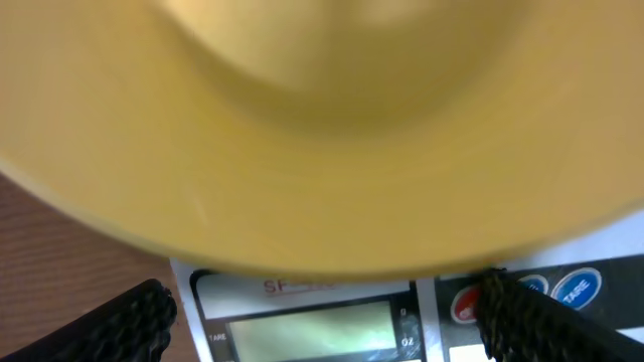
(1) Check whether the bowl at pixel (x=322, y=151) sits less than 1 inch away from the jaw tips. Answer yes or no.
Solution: no
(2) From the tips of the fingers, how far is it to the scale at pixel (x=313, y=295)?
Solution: Close to 0.6 centimeters.
